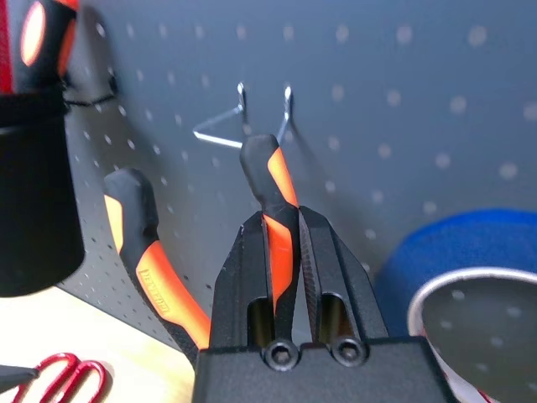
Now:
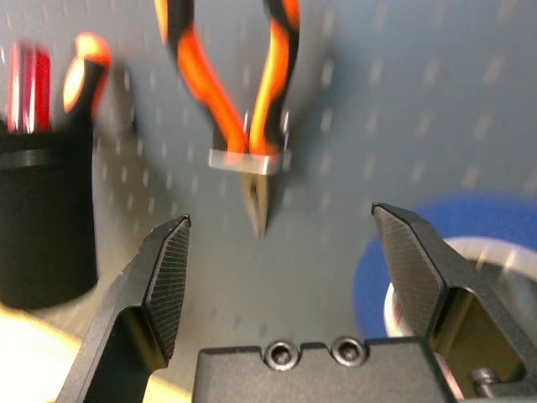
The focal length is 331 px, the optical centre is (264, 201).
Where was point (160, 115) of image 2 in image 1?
[142, 71]
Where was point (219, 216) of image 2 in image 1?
[213, 187]
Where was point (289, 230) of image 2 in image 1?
hidden
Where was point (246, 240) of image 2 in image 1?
[242, 214]
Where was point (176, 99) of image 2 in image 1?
[159, 52]
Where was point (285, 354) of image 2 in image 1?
on the gripper
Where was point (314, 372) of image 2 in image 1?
on the gripper
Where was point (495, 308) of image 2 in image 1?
on the gripper
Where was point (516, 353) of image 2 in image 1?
on the gripper
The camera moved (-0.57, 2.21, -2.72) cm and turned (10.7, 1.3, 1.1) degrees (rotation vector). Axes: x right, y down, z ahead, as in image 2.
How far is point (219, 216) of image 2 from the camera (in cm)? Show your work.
Match in image 1: (213, 187)
Lens distortion: small
With the camera's turn undone = (213, 187) rotated by (-10.7, -1.3, -1.1) degrees = (205, 250)
Parallax in y = 250 − 216 = 34 px
Pixels from centre = 250 − 201 = 49 px
Depth = (focal length × move down − pixels from centre × move ahead) ÷ parallax = (331 × 2.21 − 49 × (-2.72)) ÷ 34 = (731.51 − (-133.28)) ÷ 34 = 864.79 ÷ 34 = 25.4 cm
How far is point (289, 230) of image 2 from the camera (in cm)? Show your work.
Match in image 1: hidden, so can't triangulate
Depth by eye ≈ 23.4 cm
